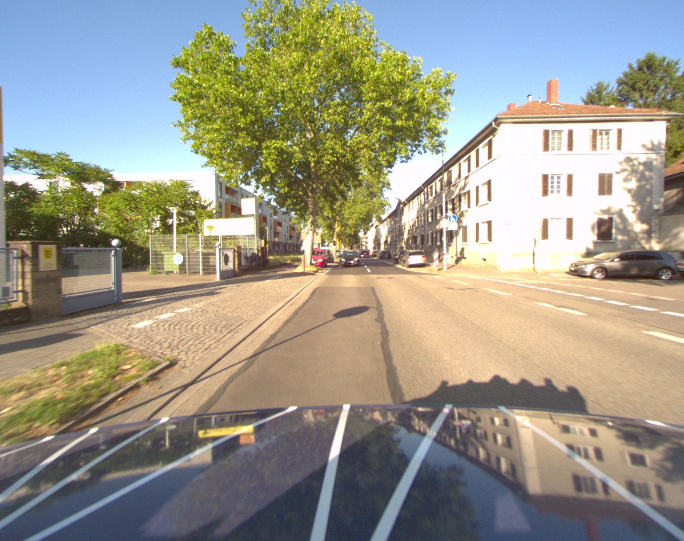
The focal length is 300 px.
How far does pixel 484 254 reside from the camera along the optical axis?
2163 centimetres

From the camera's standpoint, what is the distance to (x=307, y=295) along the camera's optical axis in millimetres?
10833

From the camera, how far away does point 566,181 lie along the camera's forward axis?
61.5 ft

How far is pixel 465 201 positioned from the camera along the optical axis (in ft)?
84.2

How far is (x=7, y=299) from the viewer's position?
19.2 feet

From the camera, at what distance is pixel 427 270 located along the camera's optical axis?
22805 millimetres

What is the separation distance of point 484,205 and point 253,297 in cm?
1826

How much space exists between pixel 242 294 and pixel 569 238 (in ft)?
66.0

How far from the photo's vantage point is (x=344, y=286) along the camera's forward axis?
1261cm

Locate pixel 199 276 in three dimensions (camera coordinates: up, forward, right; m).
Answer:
(-0.32, 17.02, -7.92)

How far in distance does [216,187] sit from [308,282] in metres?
35.7

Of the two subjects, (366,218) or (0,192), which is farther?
(366,218)

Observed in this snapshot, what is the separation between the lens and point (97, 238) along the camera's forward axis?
24.0 metres

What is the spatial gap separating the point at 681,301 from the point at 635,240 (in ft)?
44.6

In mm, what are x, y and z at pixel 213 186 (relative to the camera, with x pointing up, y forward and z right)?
(12360, 43750, -18605)

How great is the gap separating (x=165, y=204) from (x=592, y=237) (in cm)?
2845

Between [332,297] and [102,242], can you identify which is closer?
[332,297]

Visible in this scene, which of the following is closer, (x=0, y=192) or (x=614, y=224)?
(x=0, y=192)

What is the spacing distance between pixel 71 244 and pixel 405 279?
2736 cm

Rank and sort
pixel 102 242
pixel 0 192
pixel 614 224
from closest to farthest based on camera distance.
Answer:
pixel 0 192 < pixel 614 224 < pixel 102 242

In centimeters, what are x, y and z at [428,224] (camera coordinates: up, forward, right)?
(576, 3746, 1097)

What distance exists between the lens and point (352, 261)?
27004 mm

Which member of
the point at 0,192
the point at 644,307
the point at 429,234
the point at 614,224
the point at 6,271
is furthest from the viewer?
the point at 429,234
